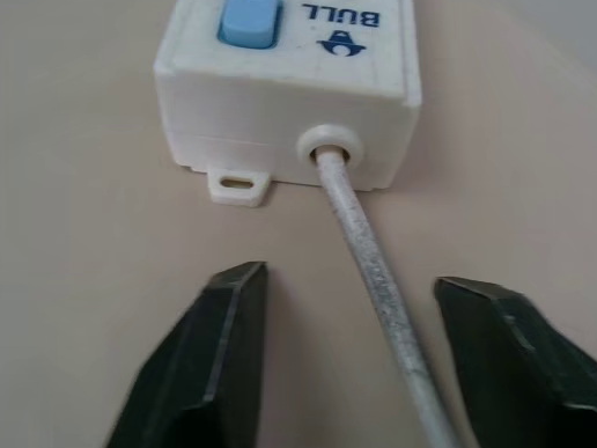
- pixel [517, 328] depth (from camera): 2.7 inches
- pixel [252, 247] depth from viewpoint: 4.5 inches
- distance from camera to pixel [393, 107]: 4.1 inches
